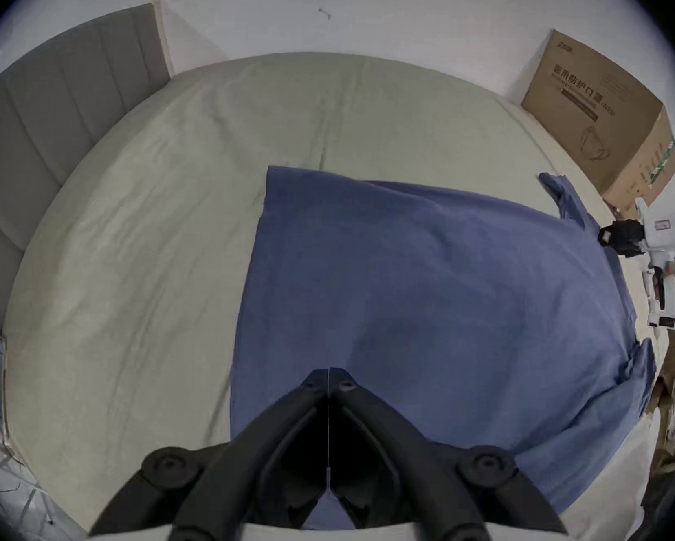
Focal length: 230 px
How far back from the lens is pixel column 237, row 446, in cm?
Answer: 5.1 centimeters
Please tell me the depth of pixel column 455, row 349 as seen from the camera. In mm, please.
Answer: 149 millimeters
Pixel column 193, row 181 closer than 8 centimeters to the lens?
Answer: No
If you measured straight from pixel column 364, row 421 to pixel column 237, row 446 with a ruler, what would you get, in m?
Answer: 0.042 meters
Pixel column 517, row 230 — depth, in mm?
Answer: 217 millimeters
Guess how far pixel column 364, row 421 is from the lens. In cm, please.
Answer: 6.7 centimeters
